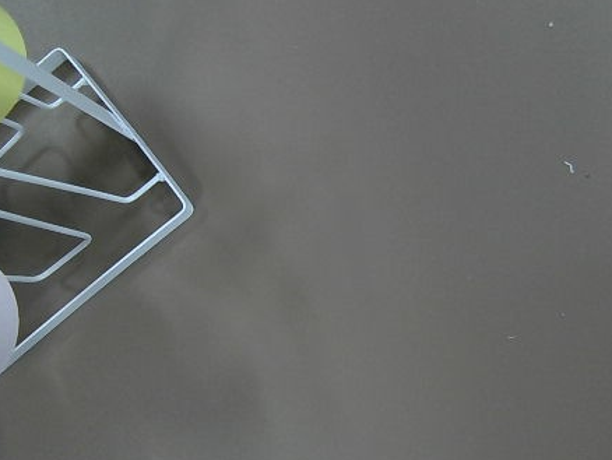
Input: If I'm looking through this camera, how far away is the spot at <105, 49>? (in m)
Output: about 0.428 meters
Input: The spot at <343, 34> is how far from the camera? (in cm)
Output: about 40.5 centimeters
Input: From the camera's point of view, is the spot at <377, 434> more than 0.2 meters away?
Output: yep
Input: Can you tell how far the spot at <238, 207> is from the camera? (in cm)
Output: about 40.3 centimeters
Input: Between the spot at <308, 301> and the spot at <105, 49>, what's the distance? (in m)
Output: about 0.206 meters
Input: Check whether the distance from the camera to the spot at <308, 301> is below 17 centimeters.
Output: nope
